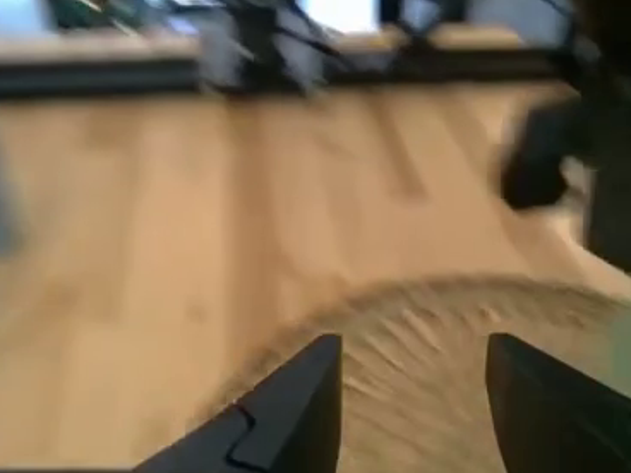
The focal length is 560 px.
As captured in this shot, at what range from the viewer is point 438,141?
56.4cm

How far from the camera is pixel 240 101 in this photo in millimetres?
632

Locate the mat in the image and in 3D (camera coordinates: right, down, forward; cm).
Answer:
[434, 338], at (7.8, 6.7, 35.5)

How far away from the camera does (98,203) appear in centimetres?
48.3

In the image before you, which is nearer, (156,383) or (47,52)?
(156,383)

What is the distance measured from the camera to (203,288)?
0.401m

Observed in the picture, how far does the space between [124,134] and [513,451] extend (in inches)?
21.72

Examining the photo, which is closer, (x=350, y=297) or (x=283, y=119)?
(x=350, y=297)

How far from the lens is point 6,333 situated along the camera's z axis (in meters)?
0.371

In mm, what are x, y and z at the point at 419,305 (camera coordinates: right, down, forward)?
(72, 48, 378)

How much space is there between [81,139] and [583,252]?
1.553 ft

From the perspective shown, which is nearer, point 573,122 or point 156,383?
point 573,122

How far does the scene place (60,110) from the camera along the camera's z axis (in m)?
0.612

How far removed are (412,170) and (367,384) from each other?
0.824 feet

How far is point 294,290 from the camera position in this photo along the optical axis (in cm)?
39.8

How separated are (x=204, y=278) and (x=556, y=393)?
1.160 feet

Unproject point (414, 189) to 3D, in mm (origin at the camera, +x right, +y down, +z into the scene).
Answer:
(90, -42, 497)

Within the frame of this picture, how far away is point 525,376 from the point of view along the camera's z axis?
81 mm
